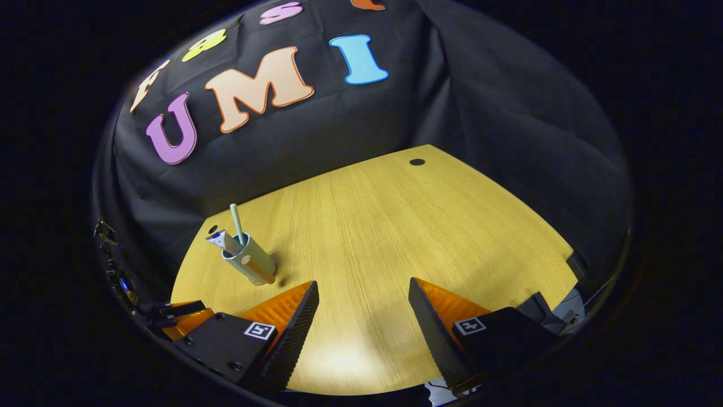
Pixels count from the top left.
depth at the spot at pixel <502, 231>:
31.7 cm
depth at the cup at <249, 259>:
25.3 cm
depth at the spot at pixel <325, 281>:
33.5 cm
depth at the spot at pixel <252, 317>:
7.8 cm
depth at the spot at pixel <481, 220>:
36.6 cm
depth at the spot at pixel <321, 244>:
42.0 cm
